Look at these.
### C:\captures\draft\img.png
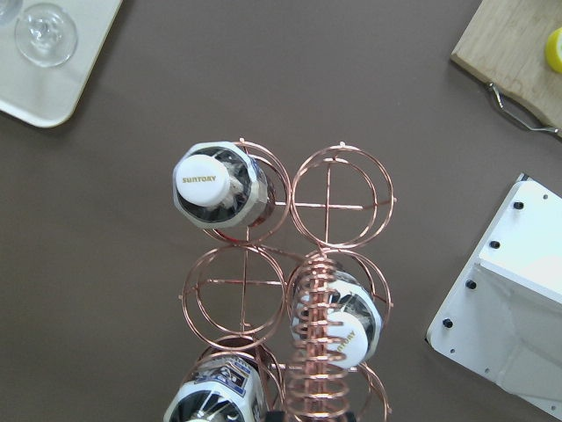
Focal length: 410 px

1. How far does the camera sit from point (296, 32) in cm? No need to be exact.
48cm
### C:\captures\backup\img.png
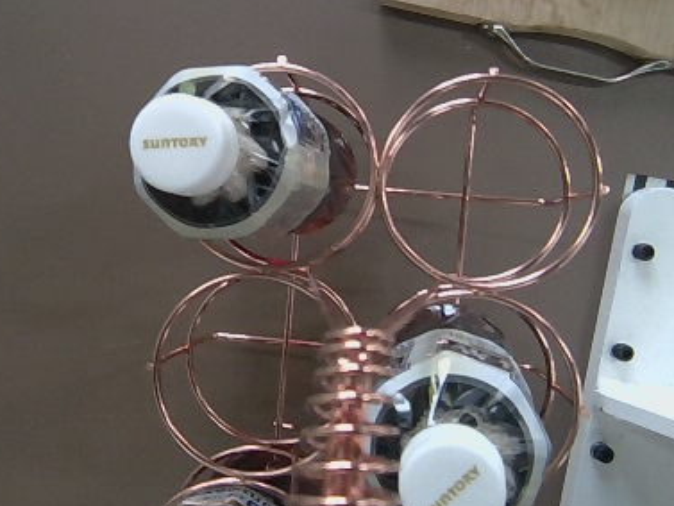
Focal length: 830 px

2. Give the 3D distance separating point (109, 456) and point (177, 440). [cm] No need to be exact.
5cm
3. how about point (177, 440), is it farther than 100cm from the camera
no
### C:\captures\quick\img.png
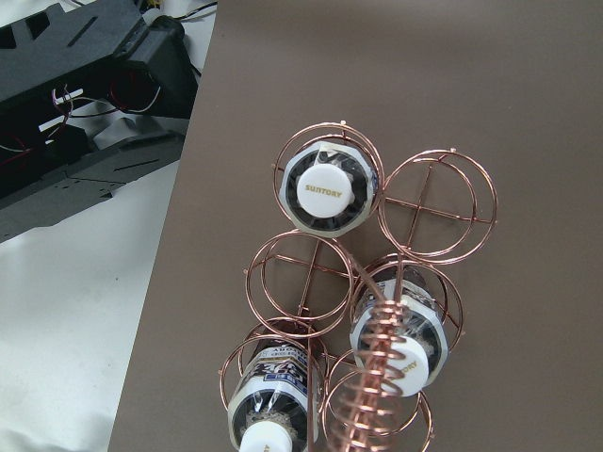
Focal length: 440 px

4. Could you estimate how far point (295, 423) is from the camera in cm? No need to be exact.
30cm
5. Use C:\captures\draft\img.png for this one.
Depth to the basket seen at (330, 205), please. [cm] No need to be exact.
50cm
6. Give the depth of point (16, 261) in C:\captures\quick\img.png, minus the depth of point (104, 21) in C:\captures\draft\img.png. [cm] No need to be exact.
17cm
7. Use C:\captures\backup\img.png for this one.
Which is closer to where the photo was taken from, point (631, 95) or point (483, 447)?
point (483, 447)
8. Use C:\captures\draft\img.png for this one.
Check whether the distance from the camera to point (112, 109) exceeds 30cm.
yes
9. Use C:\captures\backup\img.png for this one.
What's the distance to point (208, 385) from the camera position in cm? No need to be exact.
50cm
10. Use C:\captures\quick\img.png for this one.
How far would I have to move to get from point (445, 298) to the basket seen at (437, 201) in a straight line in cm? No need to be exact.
10cm
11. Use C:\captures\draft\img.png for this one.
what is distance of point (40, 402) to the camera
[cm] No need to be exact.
50cm
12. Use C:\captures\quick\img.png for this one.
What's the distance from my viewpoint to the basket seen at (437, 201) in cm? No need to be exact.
45cm
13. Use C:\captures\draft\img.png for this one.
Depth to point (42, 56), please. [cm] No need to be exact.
45cm
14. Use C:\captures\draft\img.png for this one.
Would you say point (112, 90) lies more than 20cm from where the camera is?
yes
